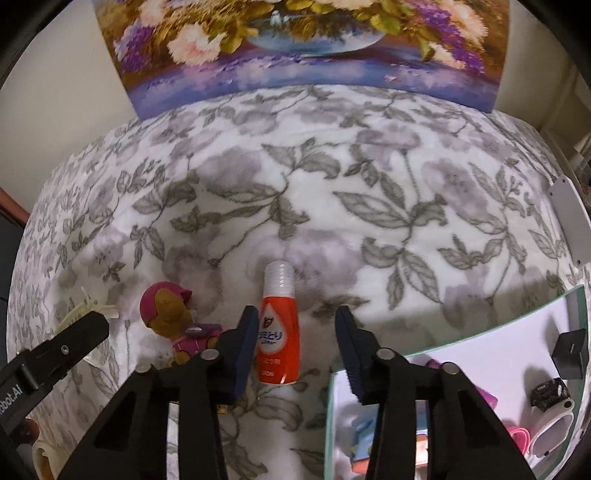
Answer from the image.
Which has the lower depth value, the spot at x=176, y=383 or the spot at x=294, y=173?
The spot at x=176, y=383
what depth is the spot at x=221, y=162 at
18.4 cm
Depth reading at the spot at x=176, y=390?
6.3 cm
